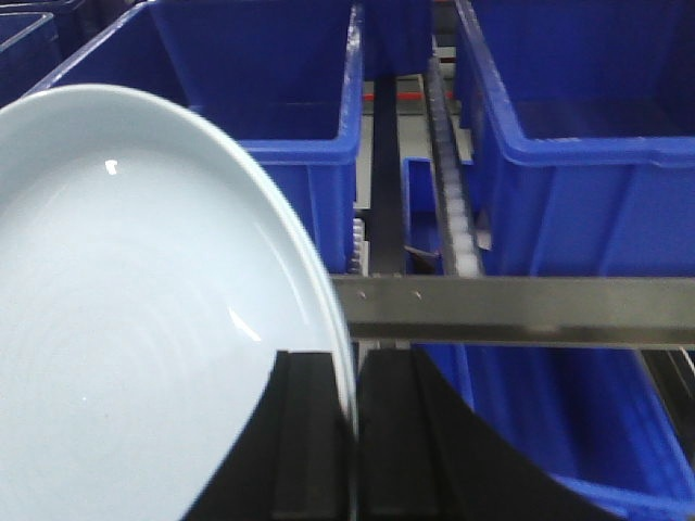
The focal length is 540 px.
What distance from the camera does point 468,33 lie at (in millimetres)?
648

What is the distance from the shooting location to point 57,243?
171mm

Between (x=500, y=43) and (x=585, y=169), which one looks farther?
(x=500, y=43)

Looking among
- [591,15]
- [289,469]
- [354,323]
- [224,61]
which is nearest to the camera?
[289,469]

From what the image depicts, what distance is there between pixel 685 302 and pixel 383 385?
50.3 cm

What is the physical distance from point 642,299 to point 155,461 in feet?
1.584

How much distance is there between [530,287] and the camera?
0.523 metres

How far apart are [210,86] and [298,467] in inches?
35.32

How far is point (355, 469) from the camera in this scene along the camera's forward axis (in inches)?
3.28

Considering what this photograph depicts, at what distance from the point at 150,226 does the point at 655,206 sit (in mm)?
444

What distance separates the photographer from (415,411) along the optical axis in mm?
94

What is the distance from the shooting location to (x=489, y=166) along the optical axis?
601mm

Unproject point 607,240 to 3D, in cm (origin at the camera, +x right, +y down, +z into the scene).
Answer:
(24.2, -0.2, 50.3)

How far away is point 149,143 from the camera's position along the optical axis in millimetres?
158

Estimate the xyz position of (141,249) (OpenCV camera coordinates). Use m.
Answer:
(-0.062, 0.002, 0.164)

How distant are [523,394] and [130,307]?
920 millimetres

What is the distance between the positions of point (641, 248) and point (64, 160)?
19.36 inches

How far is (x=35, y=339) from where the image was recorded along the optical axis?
0.170 meters

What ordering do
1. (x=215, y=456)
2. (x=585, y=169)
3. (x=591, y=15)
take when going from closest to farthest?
1. (x=215, y=456)
2. (x=585, y=169)
3. (x=591, y=15)

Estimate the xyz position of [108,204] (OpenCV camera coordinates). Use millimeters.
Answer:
(-74, -12, 167)

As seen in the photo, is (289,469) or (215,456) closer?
(289,469)

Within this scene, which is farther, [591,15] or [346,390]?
[591,15]

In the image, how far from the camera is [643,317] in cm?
50.8
